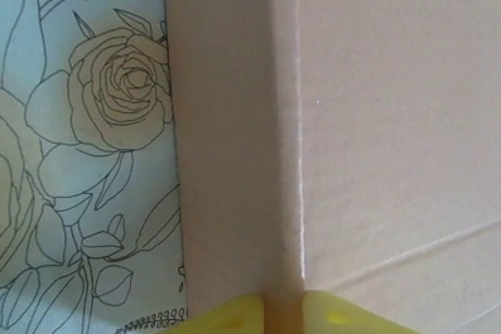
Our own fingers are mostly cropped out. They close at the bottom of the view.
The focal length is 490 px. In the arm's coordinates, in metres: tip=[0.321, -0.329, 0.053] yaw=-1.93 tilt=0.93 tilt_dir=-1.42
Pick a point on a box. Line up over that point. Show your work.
Box: pixel (436, 88)
Going straight down, the gripper lands at: (193, 288)
Offset right in the picture ~ 0.029 m
Offset up in the picture ~ 0.044 m
Picture right, in the arm's axes = (cos(yaw), sin(yaw)) = (cos(-1.93), sin(-1.93)) = (-0.352, -0.936)
Picture up, in the arm's axes = (-sin(yaw), cos(yaw)) = (0.936, -0.352)
Move = offset right * picture right + offset up * picture up = 0.029 * (-0.352, -0.936) + 0.044 * (0.936, -0.352) = (0.031, -0.043) m
Target = tip + move = (0.321, -0.329) + (0.031, -0.043) = (0.352, -0.372) m
Distance to move = sqrt(0.031**2 + (-0.043)**2) = 0.053 m
Lined up already (within 0.02 m)? 0.053 >= 0.02, so no
